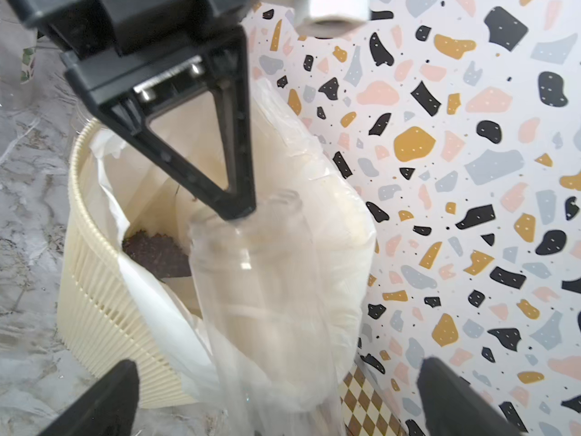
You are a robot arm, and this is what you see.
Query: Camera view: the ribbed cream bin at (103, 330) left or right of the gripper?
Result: The ribbed cream bin at (103, 330)? left.
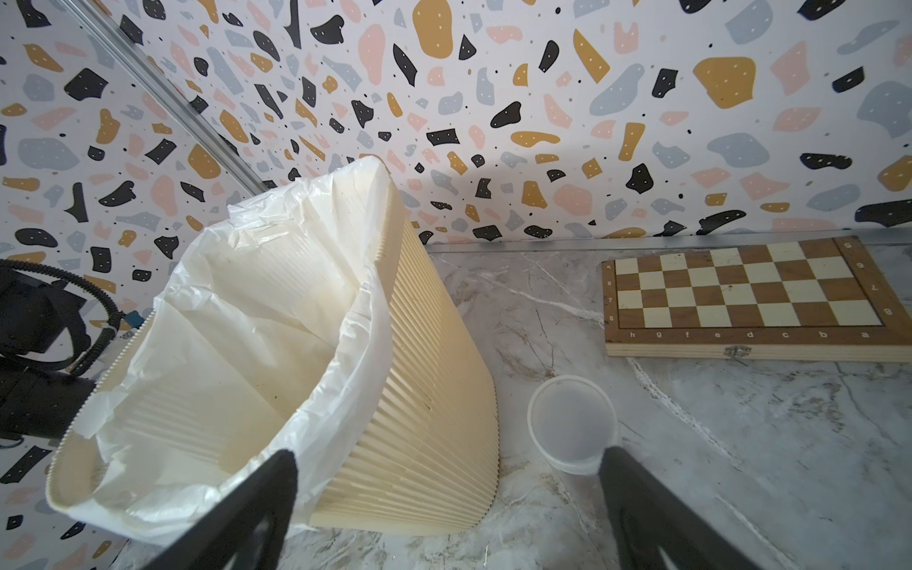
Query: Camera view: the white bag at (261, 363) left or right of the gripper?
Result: The white bag at (261, 363)? left.
